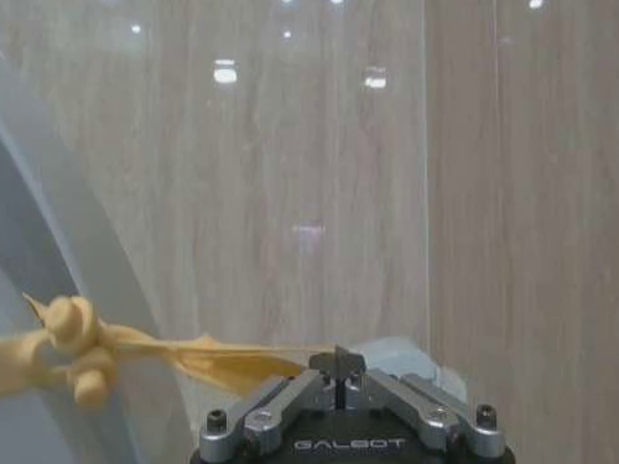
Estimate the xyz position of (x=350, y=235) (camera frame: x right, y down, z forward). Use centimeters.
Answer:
(7.3, 0.5, 69.8)

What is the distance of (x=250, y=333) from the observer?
0.681m

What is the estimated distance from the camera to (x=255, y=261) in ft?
2.275

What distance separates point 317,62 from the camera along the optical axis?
72.4cm

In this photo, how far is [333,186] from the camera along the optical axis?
2.312 feet

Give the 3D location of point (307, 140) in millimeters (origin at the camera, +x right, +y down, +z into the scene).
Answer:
(-2, -121, 711)

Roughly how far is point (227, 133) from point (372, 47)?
286mm

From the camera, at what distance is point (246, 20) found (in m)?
0.726

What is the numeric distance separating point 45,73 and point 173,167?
0.254 m

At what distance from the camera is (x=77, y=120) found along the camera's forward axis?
0.704 metres

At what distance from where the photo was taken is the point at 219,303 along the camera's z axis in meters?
0.688

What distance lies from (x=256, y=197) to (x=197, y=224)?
0.355ft

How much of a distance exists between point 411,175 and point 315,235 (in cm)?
19.0

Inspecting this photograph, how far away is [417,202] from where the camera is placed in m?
0.703

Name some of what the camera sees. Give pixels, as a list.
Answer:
- strap [109, 356]
